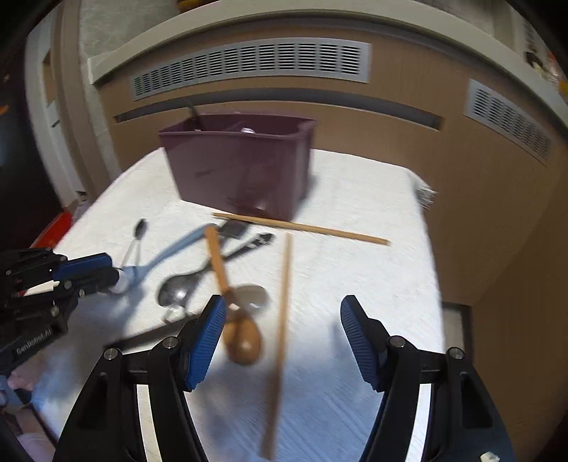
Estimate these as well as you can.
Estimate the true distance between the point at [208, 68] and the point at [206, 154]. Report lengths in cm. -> 29.8
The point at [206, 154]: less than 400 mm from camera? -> Yes.
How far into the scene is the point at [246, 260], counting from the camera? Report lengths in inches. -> 8.3
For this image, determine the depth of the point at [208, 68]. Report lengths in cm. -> 32.9
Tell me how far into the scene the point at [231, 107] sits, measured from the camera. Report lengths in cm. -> 39.0
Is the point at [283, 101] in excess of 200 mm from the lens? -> Yes.
